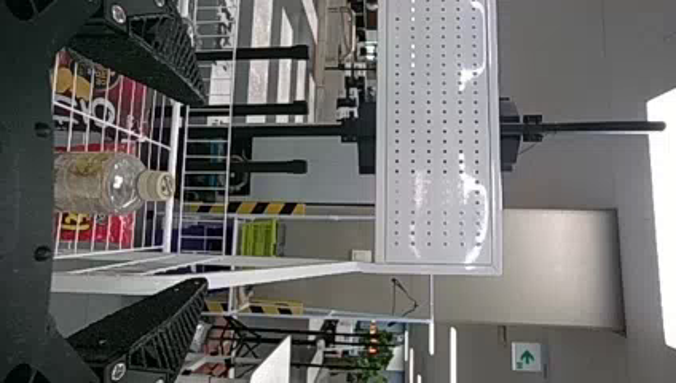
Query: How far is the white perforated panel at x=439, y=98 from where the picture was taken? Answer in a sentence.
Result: The scene depth at the white perforated panel at x=439, y=98 is 21.7 in.
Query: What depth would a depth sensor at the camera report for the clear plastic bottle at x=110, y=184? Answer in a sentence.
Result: The z-distance from the camera to the clear plastic bottle at x=110, y=184 is 12.7 in.
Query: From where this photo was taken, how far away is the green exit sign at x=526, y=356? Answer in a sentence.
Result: Measured from the camera, the green exit sign at x=526, y=356 is 105.2 in away.
